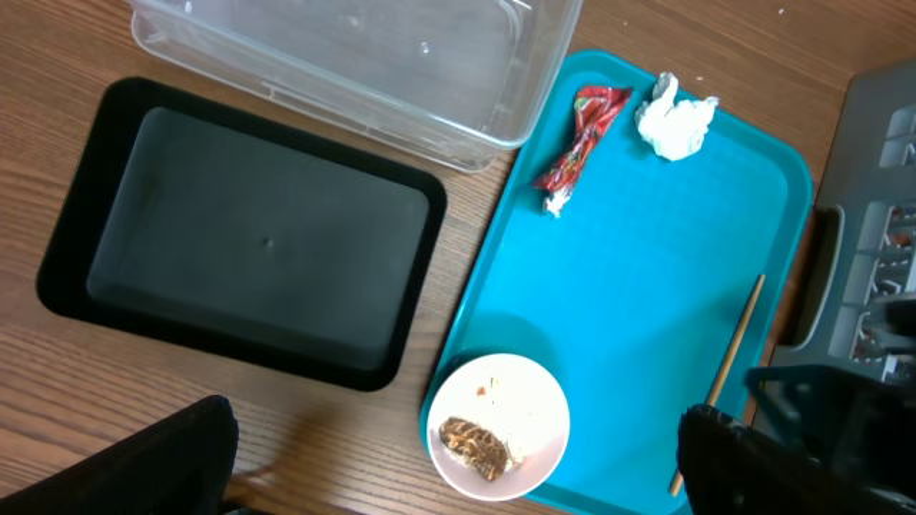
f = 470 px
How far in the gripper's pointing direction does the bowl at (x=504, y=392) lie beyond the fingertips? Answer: Roughly 0.247 metres
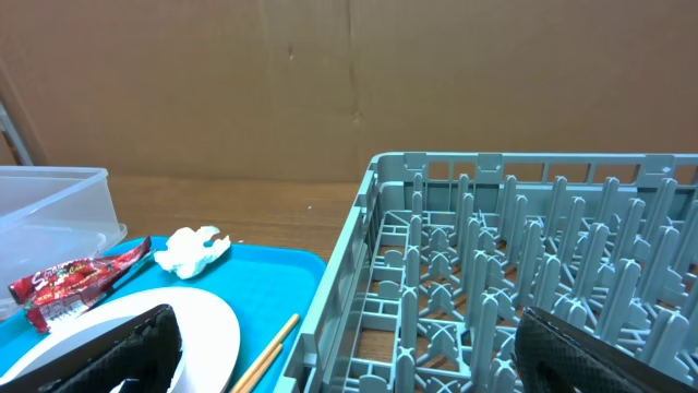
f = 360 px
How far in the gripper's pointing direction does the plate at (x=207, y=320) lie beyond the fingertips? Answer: Roughly 0.177 metres
